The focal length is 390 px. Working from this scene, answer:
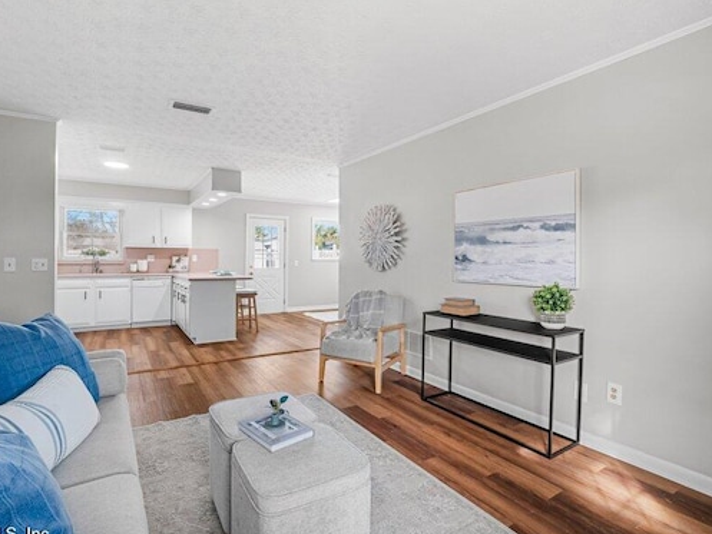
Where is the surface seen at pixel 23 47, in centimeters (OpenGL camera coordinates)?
(-204, 134, -229)

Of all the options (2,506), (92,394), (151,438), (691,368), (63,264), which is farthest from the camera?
(63,264)

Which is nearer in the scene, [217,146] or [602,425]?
[602,425]

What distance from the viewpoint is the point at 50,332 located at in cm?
173

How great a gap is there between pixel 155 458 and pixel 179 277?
13.6ft

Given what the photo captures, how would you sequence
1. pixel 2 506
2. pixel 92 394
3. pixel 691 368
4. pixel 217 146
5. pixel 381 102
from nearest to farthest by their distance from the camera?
pixel 2 506 < pixel 92 394 < pixel 691 368 < pixel 381 102 < pixel 217 146

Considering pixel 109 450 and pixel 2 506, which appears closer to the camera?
pixel 2 506

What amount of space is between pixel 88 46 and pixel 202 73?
0.66 m

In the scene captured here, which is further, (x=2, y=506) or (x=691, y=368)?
(x=691, y=368)

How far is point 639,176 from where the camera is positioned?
92.3 inches

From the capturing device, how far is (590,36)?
7.17ft

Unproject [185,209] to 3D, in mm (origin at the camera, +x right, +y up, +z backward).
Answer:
(-3189, 1078, -7130)

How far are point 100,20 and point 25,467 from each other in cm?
222

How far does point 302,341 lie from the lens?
218 inches

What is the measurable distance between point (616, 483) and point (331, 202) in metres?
7.19

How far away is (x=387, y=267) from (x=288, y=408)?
2629 millimetres

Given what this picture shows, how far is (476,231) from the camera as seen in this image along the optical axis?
3.29 meters

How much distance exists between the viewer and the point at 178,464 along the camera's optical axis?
7.50 feet

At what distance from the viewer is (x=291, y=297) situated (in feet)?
27.7

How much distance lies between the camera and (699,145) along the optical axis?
212 centimetres

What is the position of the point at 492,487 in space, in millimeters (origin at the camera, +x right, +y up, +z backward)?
(729, -1184, -2147)

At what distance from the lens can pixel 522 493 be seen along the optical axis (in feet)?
6.93

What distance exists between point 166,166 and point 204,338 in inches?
97.2
